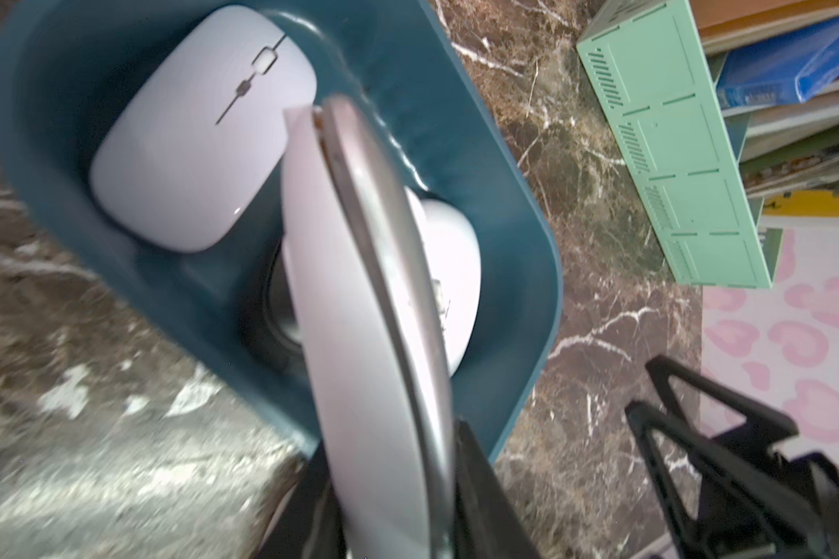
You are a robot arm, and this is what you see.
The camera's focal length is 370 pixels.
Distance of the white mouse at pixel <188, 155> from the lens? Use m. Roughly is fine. The distance between the lens and the white mouse at pixel <188, 155> is 0.15 m.
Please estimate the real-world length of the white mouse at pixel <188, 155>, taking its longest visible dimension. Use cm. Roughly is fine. The actual length of the white mouse at pixel <188, 155> is close to 11 cm.
